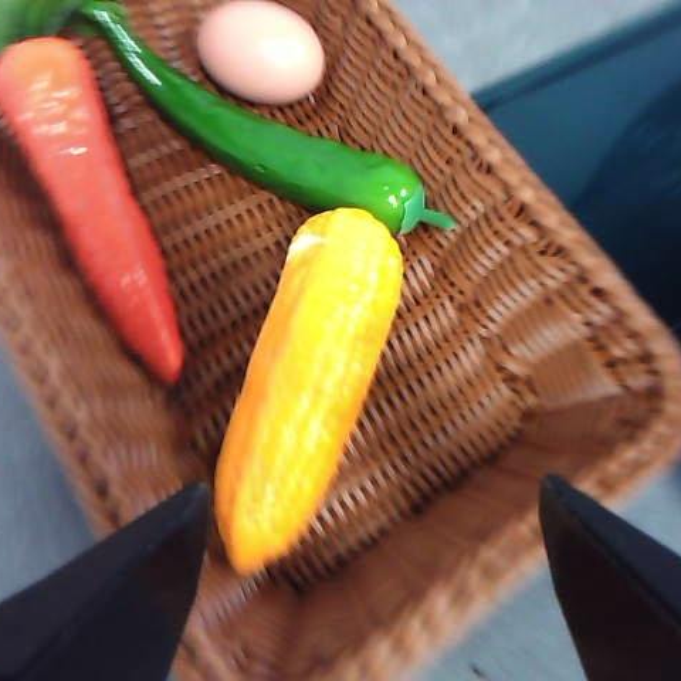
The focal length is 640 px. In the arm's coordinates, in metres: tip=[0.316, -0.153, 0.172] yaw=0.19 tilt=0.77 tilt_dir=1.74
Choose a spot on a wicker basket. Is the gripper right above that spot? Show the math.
Wicker basket: pixel (508, 355)
Going straight down, the gripper lands at: (374, 557)
Gap right in the image ≈ 0.059 m
Gap up in the image ≈ 0.083 m
Image right, in the arm's axes = (cos(yaw), sin(yaw)) = (cos(0.19), sin(0.19)) = (0.982, 0.189)
Image up, in the arm's axes = (-sin(yaw), cos(yaw)) = (-0.189, 0.982)
Move = gap right · image right + gap up · image up = 0.059 · (0.982, 0.189) + 0.083 · (-0.189, 0.982) = (0.042, 0.093) m
Goal = tip + move = (0.316, -0.153) + (0.042, 0.093) = (0.358, -0.060) m
Length of the move = √(0.042² + 0.093²) = 0.102 m
Lined up (within 0.02 m)? 0.102 ≥ 0.02, so no
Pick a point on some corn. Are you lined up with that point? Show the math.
Corn: pixel (304, 372)
Going straight down, the gripper lands at: (374, 557)
Gap right in the image ≈ -0.025 m
Gap up in the image ≈ 0.060 m
Image right, in the arm's axes = (cos(yaw), sin(yaw)) = (cos(0.19), sin(0.19)) = (0.982, 0.189)
Image up, in the arm's axes = (-sin(yaw), cos(yaw)) = (-0.189, 0.982)
Move = gap right · image right + gap up · image up = -0.025 · (0.982, 0.189) + 0.060 · (-0.189, 0.982) = (-0.036, 0.054) m
Goal = tip + move = (0.316, -0.153) + (-0.036, 0.054) = (0.280, -0.099) m
Length of the move = √((-0.036)² + 0.054²) = 0.065 m
Lined up (within 0.02 m)? 0.065 ≥ 0.02, so no
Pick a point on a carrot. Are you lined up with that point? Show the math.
Carrot: pixel (88, 200)
Going straight down, the gripper lands at: (374, 557)
Gap right in the image ≈ -0.111 m
Gap up in the image ≈ 0.130 m
Image right, in the arm's axes = (cos(yaw), sin(yaw)) = (cos(0.19), sin(0.19)) = (0.982, 0.189)
Image up, in the arm's axes = (-sin(yaw), cos(yaw)) = (-0.189, 0.982)
Move = gap right · image right + gap up · image up = -0.111 · (0.982, 0.189) + 0.130 · (-0.189, 0.982) = (-0.134, 0.107) m
Goal = tip + move = (0.316, -0.153) + (-0.134, 0.107) = (0.182, -0.046) m
Length of the move = √((-0.134)² + 0.107²) = 0.171 m
Lined up (within 0.02 m)? 0.171 ≥ 0.02, so no
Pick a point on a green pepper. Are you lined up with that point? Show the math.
Green pepper: pixel (267, 141)
Going straight down, the gripper lands at: (374, 557)
Gap right in the image ≈ -0.046 m
Gap up in the image ≈ 0.173 m
Image right, in the arm's axes = (cos(yaw), sin(yaw)) = (cos(0.19), sin(0.19)) = (0.982, 0.189)
Image up, in the arm's axes = (-sin(yaw), cos(yaw)) = (-0.189, 0.982)
Move = gap right · image right + gap up · image up = -0.046 · (0.982, 0.189) + 0.173 · (-0.189, 0.982) = (-0.078, 0.161) m
Goal = tip + move = (0.316, -0.153) + (-0.078, 0.161) = (0.238, 0.008) m
Length of the move = √((-0.078)² + 0.161²) = 0.179 m
Lined up (within 0.02 m)? 0.179 ≥ 0.02, so no
